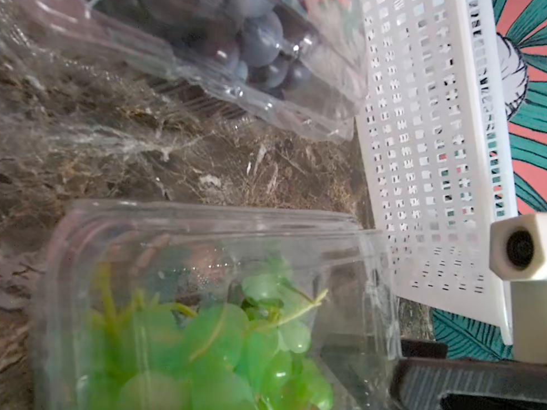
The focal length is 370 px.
> Which is nearer in depth, pixel (456, 243) or pixel (259, 154)?
Pixel (259, 154)
> Please compute the straight-line distance between pixel (133, 215) and pixel (470, 96).
About 9.7 inches
> Pixel (259, 33) is how far from the camera?
About 5.0 inches
> From the camera, how far is pixel (470, 96)?
About 11.1 inches
> For this image, determine the depth of pixel (35, 132).
About 5.1 inches
> What depth does the camera see pixel (133, 215) at?
About 6.1 inches
> depth of pixel (377, 98)
About 13.5 inches
> What's the spatial distance between pixel (259, 33) and pixel (377, 98)?
About 9.4 inches
